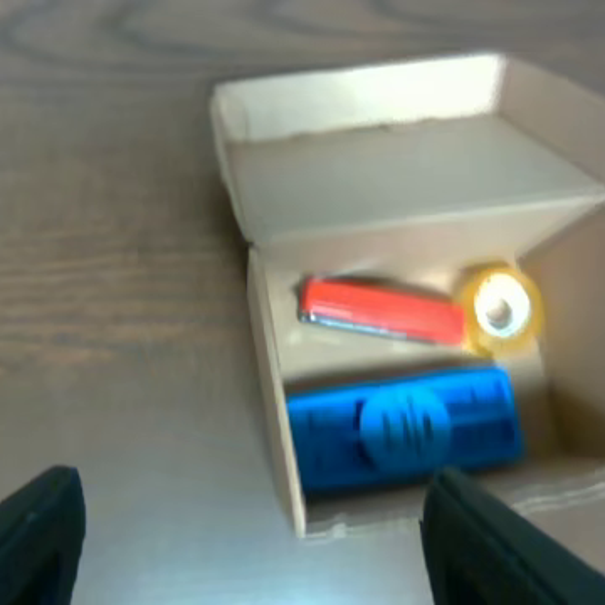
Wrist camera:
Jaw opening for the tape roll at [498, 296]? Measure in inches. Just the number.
1.9
